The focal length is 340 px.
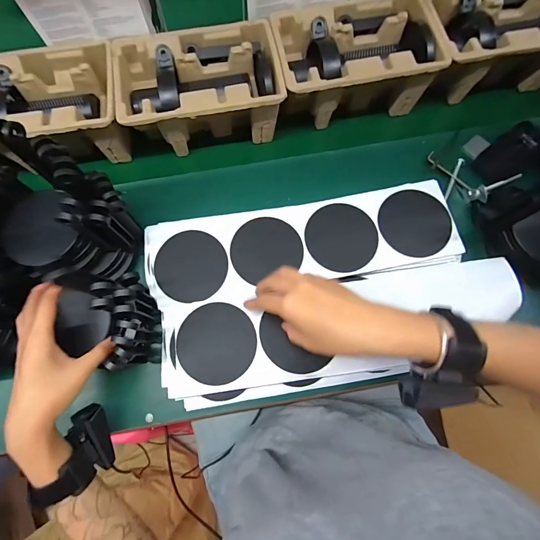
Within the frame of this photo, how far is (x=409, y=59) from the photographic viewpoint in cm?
45.1

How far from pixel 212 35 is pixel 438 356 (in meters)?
0.50

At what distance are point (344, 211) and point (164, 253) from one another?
247mm

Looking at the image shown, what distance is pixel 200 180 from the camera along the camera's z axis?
0.54 meters

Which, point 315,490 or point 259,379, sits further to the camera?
point 259,379

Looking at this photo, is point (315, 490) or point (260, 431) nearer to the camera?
point (315, 490)

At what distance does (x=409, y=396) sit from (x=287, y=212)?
281 millimetres

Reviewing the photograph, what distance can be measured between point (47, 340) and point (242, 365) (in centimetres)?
21.0

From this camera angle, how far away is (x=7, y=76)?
1.434 ft

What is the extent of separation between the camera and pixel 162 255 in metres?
0.44

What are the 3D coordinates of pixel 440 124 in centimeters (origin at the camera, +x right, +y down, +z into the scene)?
(29.5, -25.3, 59.1)

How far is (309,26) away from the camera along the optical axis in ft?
1.58

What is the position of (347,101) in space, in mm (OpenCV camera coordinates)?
(122, -268, 529)

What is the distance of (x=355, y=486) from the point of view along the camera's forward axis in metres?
0.28

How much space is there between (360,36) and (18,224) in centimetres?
56.1

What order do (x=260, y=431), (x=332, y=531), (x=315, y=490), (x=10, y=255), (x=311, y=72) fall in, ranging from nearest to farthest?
(x=332, y=531) < (x=315, y=490) < (x=10, y=255) < (x=311, y=72) < (x=260, y=431)

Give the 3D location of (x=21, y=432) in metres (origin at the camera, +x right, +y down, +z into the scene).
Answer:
(-0.231, 0.150, 0.304)

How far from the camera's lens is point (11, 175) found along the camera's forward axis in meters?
0.39

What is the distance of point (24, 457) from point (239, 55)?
0.54 meters

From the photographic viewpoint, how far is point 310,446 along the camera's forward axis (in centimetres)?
40.8

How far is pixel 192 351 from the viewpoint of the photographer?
1.333 ft

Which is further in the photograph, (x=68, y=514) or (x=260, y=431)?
(x=260, y=431)

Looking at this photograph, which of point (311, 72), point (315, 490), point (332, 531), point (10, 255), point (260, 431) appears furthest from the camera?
point (260, 431)
